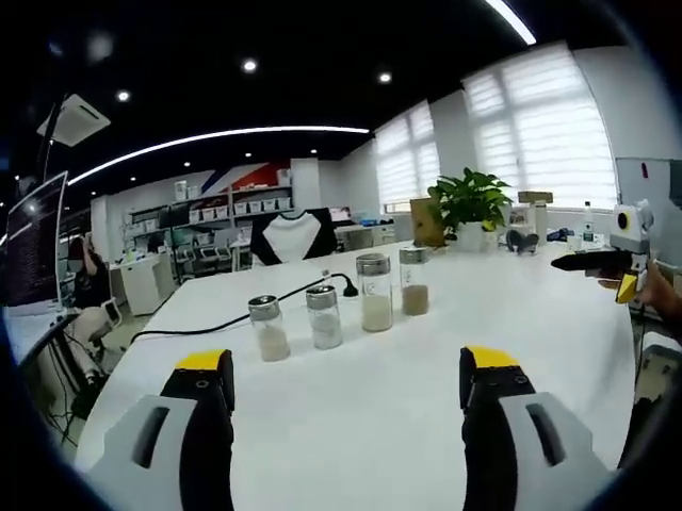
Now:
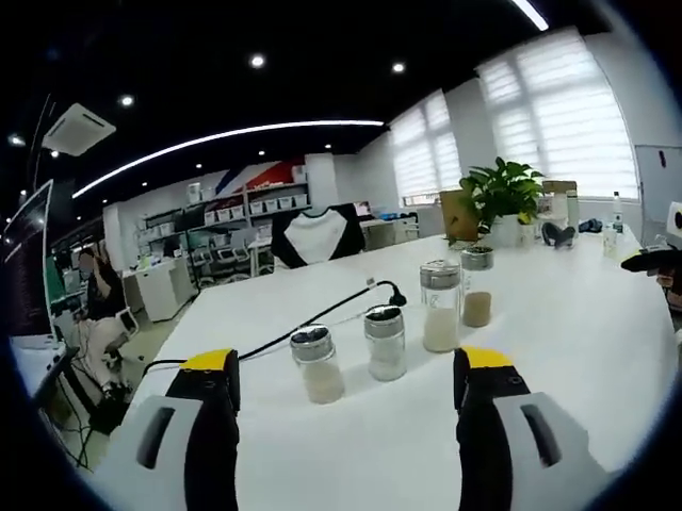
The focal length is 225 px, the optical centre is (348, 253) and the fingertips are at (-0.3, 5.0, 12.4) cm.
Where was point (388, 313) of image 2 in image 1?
[323, 289]
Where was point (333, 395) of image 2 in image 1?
[279, 354]
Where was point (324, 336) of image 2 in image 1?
[272, 301]
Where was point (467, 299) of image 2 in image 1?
[405, 290]
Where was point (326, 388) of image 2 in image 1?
[273, 345]
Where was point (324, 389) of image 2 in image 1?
[271, 345]
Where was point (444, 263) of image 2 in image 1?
[380, 255]
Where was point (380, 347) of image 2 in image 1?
[318, 318]
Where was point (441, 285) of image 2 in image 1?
[371, 272]
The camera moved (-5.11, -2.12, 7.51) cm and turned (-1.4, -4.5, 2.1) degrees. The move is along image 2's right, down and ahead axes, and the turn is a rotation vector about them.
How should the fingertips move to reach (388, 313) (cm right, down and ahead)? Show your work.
Same point in image 1: (323, 289)
Lens distortion: small
With the camera's turn undone = (323, 289) rotated by (1.4, 4.5, -2.1) degrees = (342, 284)
Parallax in x = 342 - 388 = -46 px
Pixels from centre = 342 - 348 = -6 px
Depth = (focal length * move right - pixels from centre * move ahead) / parallax = (225 * (-5.11) - (-6) * 7.51) / (-46) = (-1149.75 - (-45.06)) / (-46) = -1104.69 / (-46) = 24.0 cm
Right of the camera: about 4.4 cm
Down from the camera: about 6.6 cm
From the fingertips = (right, down, depth) - fingertips = (4.4, 6.6, 24.0) - (-0.3, 5.0, 12.4) = (4.7, 1.6, 11.6) cm
Between the fingers? no
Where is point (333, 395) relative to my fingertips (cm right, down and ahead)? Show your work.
Same point in image 1: (279, 354)
Lens distortion: too large to triangulate
Depth: about 21.9 cm
Right of the camera: about -1.7 cm
Down from the camera: about 16.2 cm
From the fingertips = (right, down, depth) - fingertips = (-1.7, 16.2, 21.9) - (-0.3, 5.0, 12.4) = (-1.4, 11.2, 9.5) cm
Between the fingers? no
